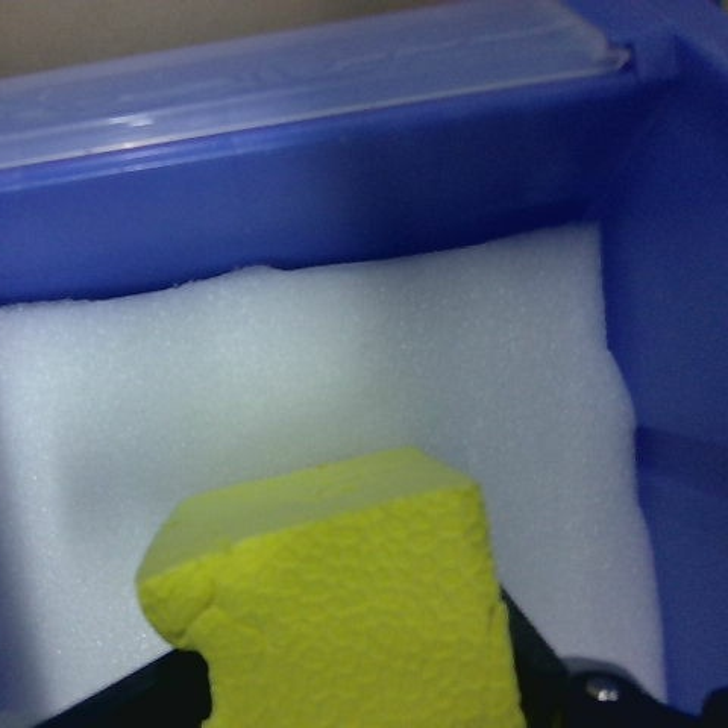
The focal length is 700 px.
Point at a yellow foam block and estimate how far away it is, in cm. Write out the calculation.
Pixel: (345, 608)
Endpoints: (164, 639), (498, 581)
Apparent size = √((498 - 164)² + (639 - 581)²) = 339 px
True size ≈ 5.8 cm
Distance from the camera = focal length × true size / apparent size = 700 × 5.8 / 339 = 12.0 cm
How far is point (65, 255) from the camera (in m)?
0.166
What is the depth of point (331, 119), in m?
0.140
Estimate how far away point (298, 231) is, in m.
0.169
